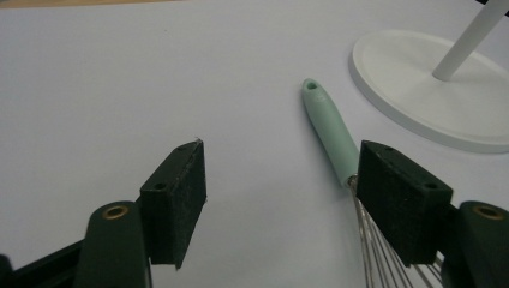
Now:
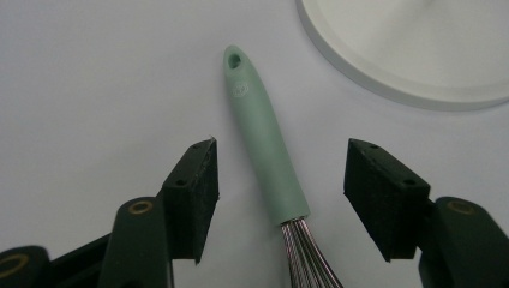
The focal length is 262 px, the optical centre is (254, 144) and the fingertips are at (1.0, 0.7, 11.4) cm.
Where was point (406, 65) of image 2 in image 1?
[429, 114]
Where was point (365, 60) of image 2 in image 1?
[400, 106]
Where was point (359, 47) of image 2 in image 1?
[395, 97]
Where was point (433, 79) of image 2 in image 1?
[450, 126]
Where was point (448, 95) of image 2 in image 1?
[461, 136]
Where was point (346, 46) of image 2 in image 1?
[386, 95]
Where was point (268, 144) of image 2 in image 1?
[339, 130]
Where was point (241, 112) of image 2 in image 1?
[318, 111]
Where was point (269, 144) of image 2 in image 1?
[339, 130]
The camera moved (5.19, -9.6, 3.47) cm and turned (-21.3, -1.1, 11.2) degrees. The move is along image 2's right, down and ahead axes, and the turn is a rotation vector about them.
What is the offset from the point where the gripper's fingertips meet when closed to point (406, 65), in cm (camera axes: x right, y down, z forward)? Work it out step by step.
Same point in image 1: (429, 114)
Lens distortion: small
Corrected for the turn = (429, 114) rotated by (21.3, 1.1, -11.2) degrees = (443, -37)
Disparity in y = -37 - 65 = -102 px
Pixels from centre = -37 - 144 = -181 px
Depth = (focal length · move down - pixels from centre · move ahead) / disparity = (262 · (-9.6) - (-181) · 3.47) / (-102) = (-2515.2 - (-628.07)) / (-102) = -1887.13 / (-102) = 18.5 cm
Right of the camera = (x - centre x) · depth / focal length = (406 - 254) · 18.5 / 262 = 10.7 cm
Down from the camera = (y - centre y) · depth / focal length = (65 - 144) · 18.5 / 262 = -5.6 cm
Offset = (right, down, depth) - fingertips = (10.7, -5.6, 18.5) - (1.0, 0.7, 11.4) = (9.7, -6.3, 7.1) cm
If I closed now, would that point be between the fingertips? no
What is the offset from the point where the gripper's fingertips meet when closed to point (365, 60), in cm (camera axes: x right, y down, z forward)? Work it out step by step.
Same point in image 1: (400, 106)
Lens distortion: small
Corrected for the turn = (400, 106) rotated by (21.3, 1.1, -11.2) degrees = (409, -41)
Disparity in y = -41 - 60 = -101 px
Pixels from centre = -41 - 144 = -185 px
Depth = (focal length · move down - pixels from centre · move ahead) / disparity = (262 · (-9.6) - (-185) · 3.47) / (-101) = (-2515.2 - (-641.95)) / (-101) = -1873.25 / (-101) = 18.5 cm
Right of the camera = (x - centre x) · depth / focal length = (365 - 254) · 18.5 / 262 = 7.8 cm
Down from the camera = (y - centre y) · depth / focal length = (60 - 144) · 18.5 / 262 = -5.9 cm
Offset = (right, down, depth) - fingertips = (7.8, -5.9, 18.5) - (1.0, 0.7, 11.4) = (6.8, -6.6, 7.1) cm
If I closed now, would that point be between the fingertips? no
